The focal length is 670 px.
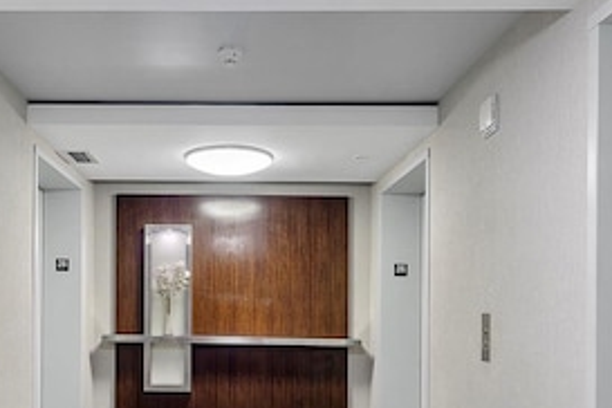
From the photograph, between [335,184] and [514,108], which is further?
[335,184]

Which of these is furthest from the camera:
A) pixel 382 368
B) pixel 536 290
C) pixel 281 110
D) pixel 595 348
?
pixel 382 368

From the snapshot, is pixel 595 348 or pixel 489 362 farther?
pixel 489 362

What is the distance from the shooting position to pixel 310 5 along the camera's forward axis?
2.67m

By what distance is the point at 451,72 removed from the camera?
4132 millimetres

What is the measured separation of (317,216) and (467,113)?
269cm

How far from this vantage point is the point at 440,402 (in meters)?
4.34

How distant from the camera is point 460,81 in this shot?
13.9 ft

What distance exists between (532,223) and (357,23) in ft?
4.02

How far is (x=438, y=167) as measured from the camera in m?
4.61

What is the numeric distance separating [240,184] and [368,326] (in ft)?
5.96

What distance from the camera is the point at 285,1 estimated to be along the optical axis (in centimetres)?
262

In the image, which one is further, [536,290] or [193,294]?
[193,294]

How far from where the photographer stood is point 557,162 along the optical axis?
2.92 m

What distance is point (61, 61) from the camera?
366 centimetres

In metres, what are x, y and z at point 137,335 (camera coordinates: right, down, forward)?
(-1.63, 1.27, 6.20)

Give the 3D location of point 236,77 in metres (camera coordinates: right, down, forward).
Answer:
(-0.43, -0.73, 4.01)

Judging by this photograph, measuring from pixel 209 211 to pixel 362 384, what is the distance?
7.27ft

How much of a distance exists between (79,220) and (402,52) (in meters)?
3.32

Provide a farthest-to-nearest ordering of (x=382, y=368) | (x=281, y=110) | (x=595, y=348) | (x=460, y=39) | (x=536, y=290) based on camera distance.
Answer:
1. (x=382, y=368)
2. (x=281, y=110)
3. (x=460, y=39)
4. (x=536, y=290)
5. (x=595, y=348)

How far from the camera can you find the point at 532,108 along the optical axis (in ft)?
10.5

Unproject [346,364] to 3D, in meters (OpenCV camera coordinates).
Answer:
(0.37, 1.56, 6.44)

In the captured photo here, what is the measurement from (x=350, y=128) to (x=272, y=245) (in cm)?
211
